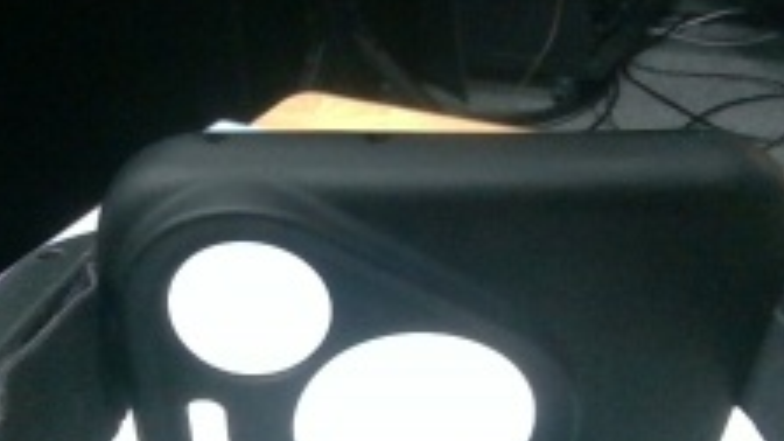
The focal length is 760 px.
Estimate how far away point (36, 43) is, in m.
1.13
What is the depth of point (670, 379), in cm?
8.7
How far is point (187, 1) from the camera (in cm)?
137.0
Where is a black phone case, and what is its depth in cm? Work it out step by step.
Position in the image: (439, 411)
Edges: (131, 393), (736, 393)
Apparent size = 736 − 131 = 605 px
True size ≈ 7.0 cm
Depth = focal length × true size ÷ apparent size = 760 × 7.0 ÷ 605 = 8.8 cm
